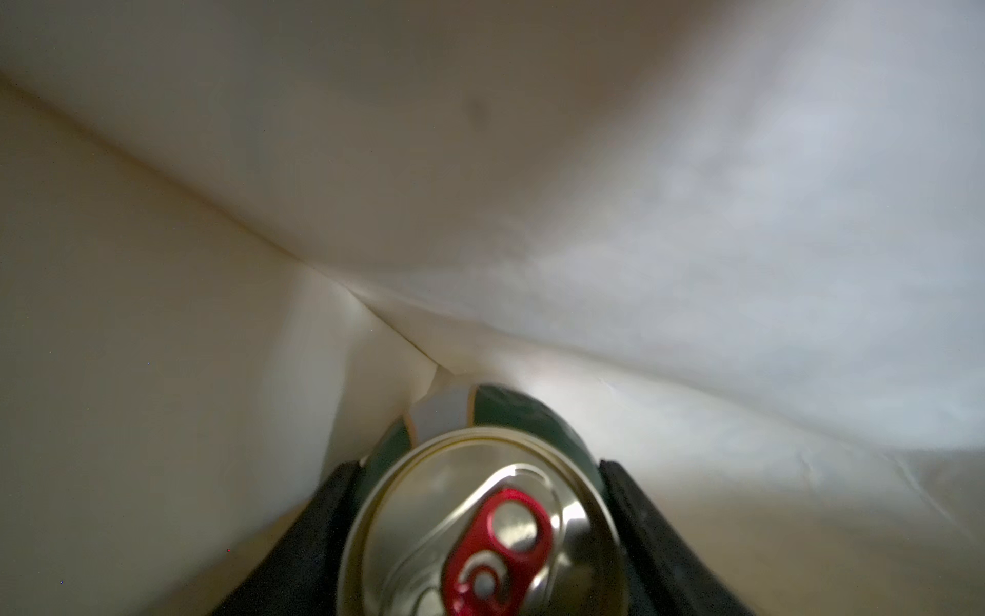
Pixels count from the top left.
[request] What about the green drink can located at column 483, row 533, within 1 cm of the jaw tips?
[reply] no
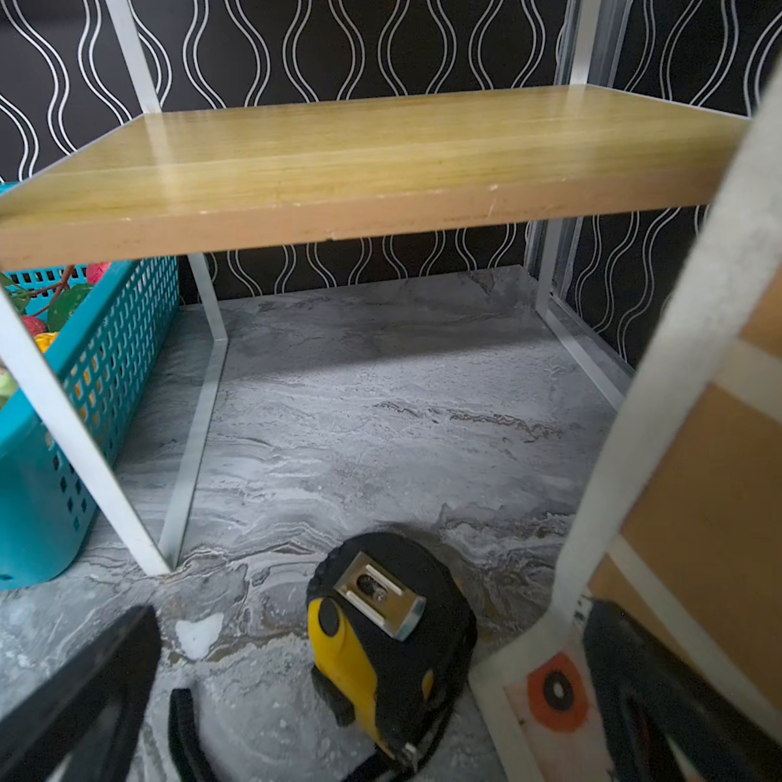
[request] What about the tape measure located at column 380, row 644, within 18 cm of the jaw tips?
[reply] yes
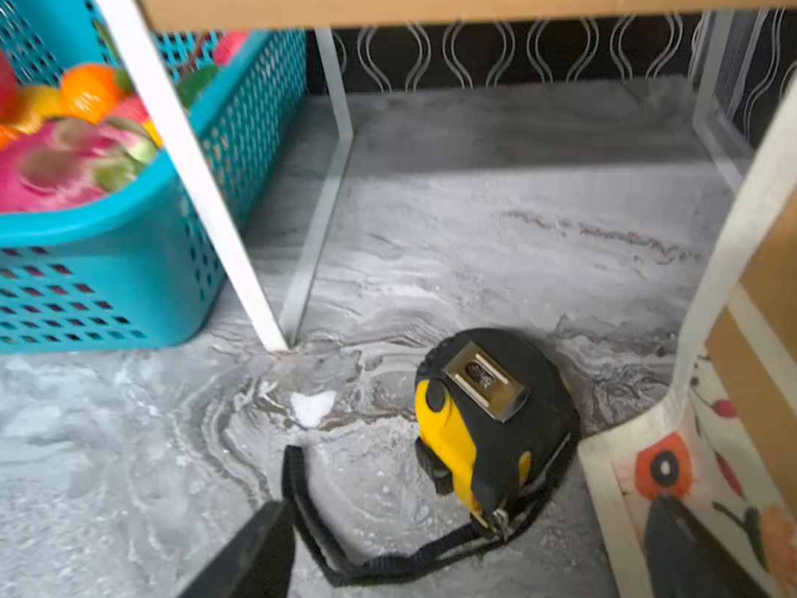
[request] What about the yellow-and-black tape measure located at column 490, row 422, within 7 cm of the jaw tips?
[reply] no
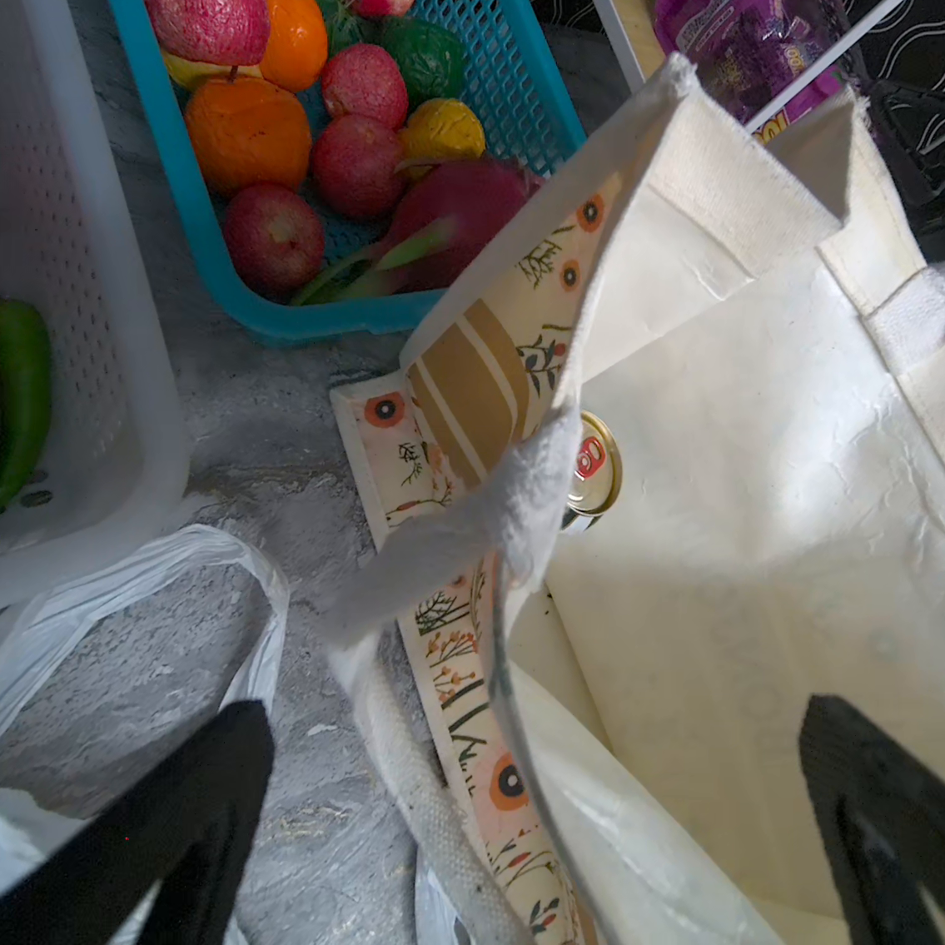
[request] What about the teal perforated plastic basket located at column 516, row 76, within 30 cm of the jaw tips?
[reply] no
